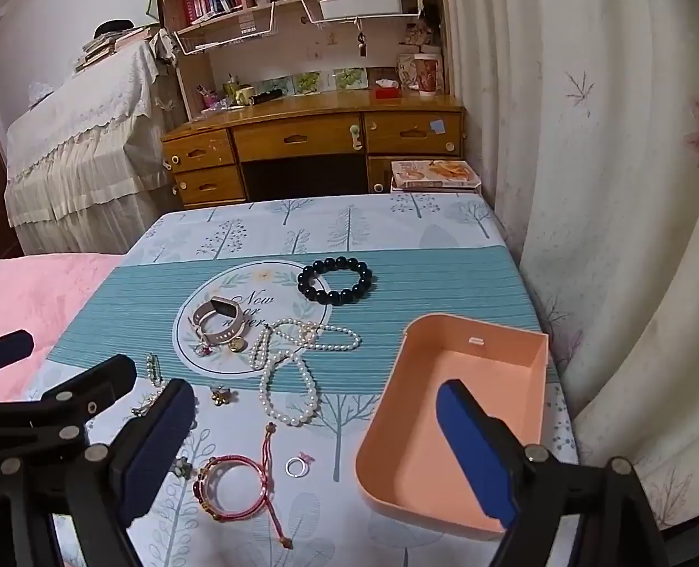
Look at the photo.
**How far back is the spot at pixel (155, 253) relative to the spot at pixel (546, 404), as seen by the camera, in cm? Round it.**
28

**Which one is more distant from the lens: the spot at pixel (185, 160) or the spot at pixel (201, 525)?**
spot at pixel (185, 160)

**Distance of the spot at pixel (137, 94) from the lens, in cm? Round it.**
110

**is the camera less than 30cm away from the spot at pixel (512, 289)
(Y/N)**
N

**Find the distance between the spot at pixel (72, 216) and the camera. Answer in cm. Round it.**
131

